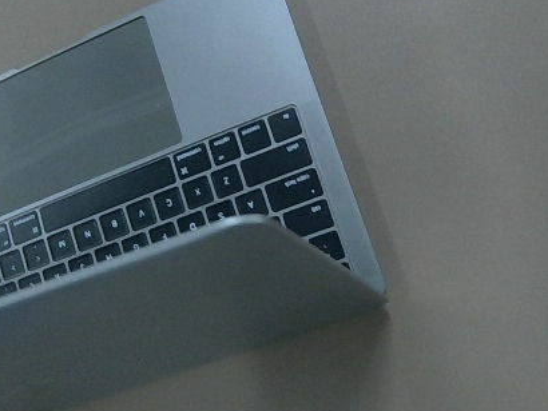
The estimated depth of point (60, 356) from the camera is 23.1 centimeters.
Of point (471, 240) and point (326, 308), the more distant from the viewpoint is point (471, 240).
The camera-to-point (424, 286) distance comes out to 33.6 centimeters.
